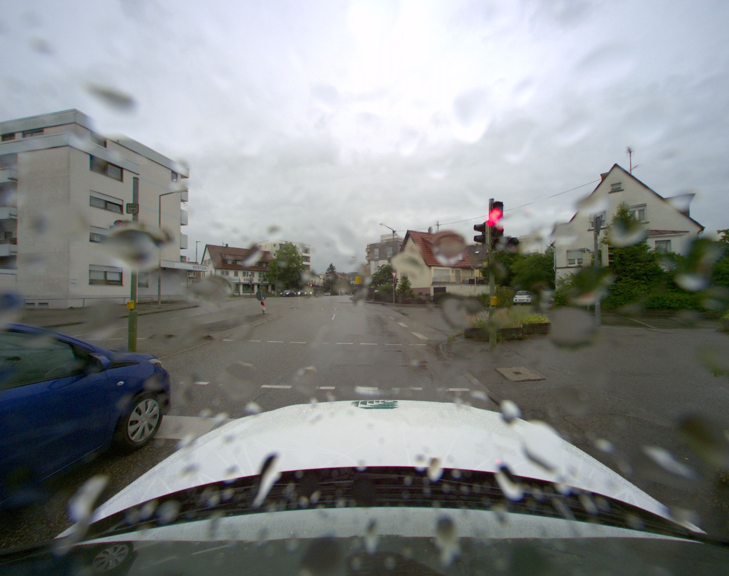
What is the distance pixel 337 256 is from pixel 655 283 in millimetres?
51222

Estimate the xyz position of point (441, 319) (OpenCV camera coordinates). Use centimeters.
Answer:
(398, 158, 1484)

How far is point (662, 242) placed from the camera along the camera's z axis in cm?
2014

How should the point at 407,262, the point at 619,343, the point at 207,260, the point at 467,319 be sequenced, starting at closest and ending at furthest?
the point at 619,343 → the point at 467,319 → the point at 407,262 → the point at 207,260

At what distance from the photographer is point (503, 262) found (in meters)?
40.3

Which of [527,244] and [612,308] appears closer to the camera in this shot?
[612,308]

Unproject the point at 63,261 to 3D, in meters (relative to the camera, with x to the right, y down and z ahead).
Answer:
(-22.04, -1.95, 21.62)

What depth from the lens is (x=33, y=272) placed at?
22284 mm

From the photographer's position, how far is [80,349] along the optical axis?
240cm

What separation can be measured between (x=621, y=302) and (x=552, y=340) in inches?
681

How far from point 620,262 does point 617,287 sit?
1.76 metres

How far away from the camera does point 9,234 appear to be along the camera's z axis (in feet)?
78.4

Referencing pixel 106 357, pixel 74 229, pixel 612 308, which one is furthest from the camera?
pixel 74 229

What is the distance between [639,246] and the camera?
1883cm

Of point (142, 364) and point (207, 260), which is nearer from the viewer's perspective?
point (142, 364)

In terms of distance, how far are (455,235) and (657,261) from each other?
23.7 metres

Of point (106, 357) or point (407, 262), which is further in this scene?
point (407, 262)

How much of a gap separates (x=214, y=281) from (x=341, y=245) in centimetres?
3309

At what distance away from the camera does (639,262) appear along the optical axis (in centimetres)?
1879

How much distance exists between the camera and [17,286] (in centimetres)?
1407

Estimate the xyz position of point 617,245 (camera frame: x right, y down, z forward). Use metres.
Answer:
(17.48, -2.87, 19.66)

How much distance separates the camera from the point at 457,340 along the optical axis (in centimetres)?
804

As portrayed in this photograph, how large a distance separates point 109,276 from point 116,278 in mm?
477
